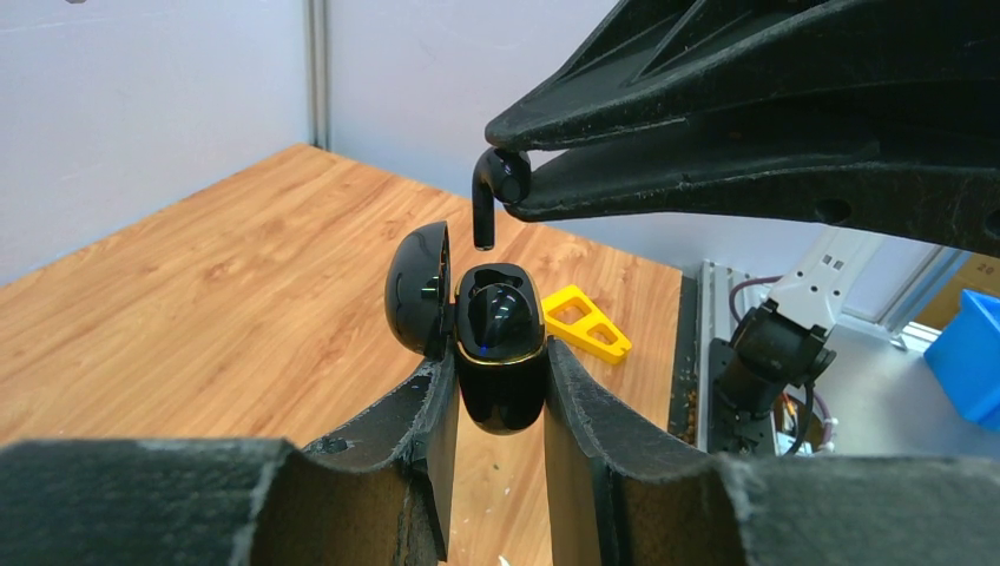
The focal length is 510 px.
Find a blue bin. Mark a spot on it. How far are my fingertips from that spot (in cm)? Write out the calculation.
Where the fingertips would meet: pixel (504, 347), depth ~ 14.9 cm
Blue bin: pixel (964, 353), depth ~ 67.4 cm
Ahead = object depth - fingertip depth = 67.4 - 14.9 = 52.5 cm
Right of the fingertips ~ 61.0 cm
Down from the fingertips ~ 7.0 cm
Total distance = sqrt(ahead**2 + right**2 + down**2) = sqrt(52.5**2 + 61.0**2 + 7.0**2) = 80.8 cm
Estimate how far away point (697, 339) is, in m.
0.698
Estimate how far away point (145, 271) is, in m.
0.587
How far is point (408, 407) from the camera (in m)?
0.092
